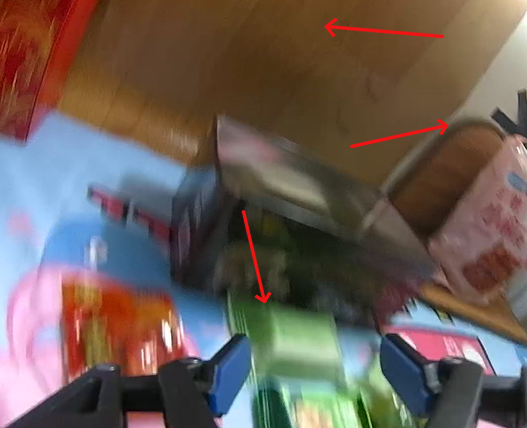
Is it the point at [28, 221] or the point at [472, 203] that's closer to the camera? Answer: the point at [28, 221]
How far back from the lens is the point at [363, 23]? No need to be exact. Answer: 36 centimeters
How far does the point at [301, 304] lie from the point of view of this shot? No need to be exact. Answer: 28 centimeters
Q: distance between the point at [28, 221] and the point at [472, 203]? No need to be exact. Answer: 49 centimeters
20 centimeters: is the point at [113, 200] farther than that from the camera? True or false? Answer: true
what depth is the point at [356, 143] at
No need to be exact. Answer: 46 centimeters
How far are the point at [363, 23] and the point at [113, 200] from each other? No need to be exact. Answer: 30 centimeters
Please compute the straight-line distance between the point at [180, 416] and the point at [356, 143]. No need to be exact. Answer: 43 centimeters
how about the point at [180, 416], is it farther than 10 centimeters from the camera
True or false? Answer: false
